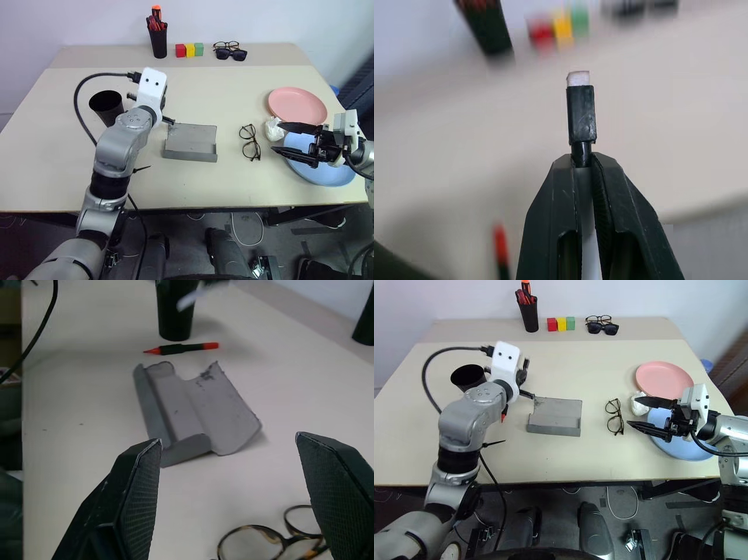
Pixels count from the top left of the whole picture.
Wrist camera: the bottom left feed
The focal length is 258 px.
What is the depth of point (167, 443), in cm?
24.6
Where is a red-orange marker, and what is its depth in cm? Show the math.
Pixel: (180, 348)
Endpoints: (143, 352), (218, 344)
Size in the image = sqrt((218 - 143)^2 + (352 - 344)^2) = 75 px
Physical size ≈ 13.6 cm
Distance from the camera = focal length * physical size / size in the image = 258 * 13.6 / 75 = 46.8 cm
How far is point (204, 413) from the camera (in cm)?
32.6
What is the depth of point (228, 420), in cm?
30.7
